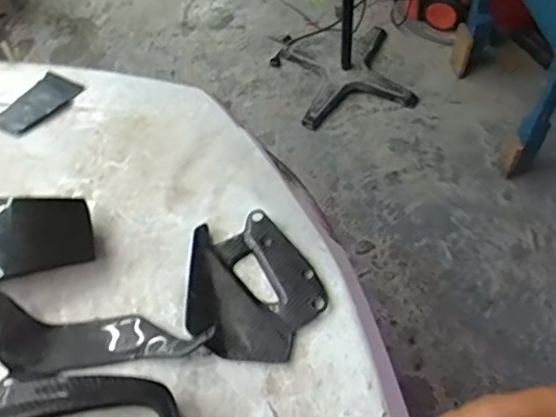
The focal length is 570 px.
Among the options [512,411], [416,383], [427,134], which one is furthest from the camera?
[427,134]

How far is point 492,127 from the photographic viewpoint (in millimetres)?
1988

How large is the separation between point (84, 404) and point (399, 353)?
1.146m

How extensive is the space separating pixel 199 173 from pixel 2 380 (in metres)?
0.363

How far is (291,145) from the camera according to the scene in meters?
2.065

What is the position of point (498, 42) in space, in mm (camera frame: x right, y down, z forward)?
(821, -618, 2132)

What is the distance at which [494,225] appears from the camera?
5.899 feet

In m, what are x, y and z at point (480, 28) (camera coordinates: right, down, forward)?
(0.740, -0.660, 2.098)

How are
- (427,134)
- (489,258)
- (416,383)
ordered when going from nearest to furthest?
1. (416,383)
2. (489,258)
3. (427,134)

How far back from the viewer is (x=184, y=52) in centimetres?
244.5

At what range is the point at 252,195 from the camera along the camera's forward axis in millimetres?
767

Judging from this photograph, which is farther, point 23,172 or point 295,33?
point 295,33

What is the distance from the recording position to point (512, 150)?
180.2cm

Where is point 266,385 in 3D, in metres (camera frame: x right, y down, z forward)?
(-0.012, 0.185, 0.600)

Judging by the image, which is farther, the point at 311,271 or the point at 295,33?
the point at 295,33

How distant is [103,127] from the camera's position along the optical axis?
89.4cm

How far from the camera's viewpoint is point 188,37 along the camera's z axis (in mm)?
2506

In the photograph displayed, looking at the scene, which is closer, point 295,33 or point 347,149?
point 347,149

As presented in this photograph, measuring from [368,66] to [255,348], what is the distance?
5.860ft

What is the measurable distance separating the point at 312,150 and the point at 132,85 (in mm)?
1125

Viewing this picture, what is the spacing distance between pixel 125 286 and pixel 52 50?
223.0 centimetres

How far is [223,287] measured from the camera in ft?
2.179

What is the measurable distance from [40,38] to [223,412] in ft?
7.922
